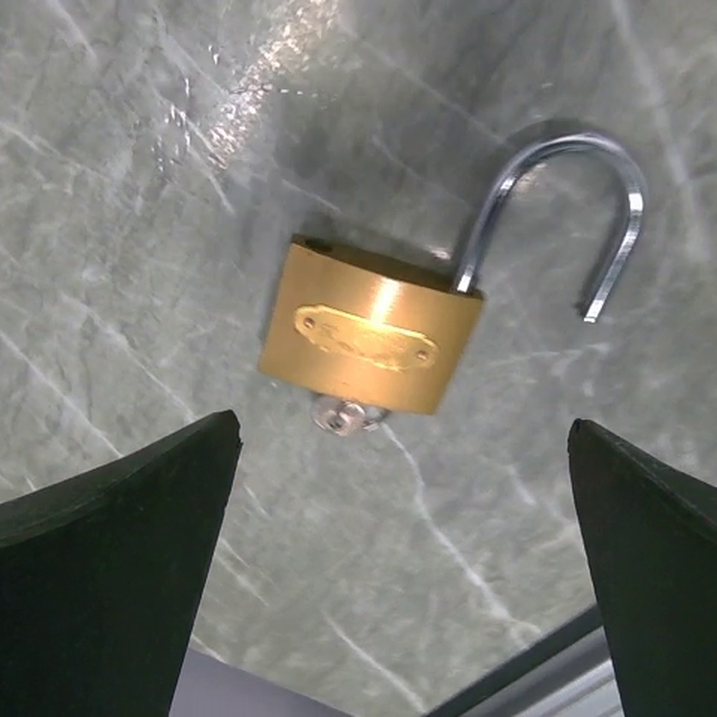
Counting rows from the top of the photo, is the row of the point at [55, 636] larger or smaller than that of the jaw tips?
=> larger
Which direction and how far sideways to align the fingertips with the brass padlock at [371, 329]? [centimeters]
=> left by 1.3 centimeters
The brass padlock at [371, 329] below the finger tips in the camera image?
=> no
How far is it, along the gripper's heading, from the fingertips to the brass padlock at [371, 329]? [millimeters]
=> 50 millimeters
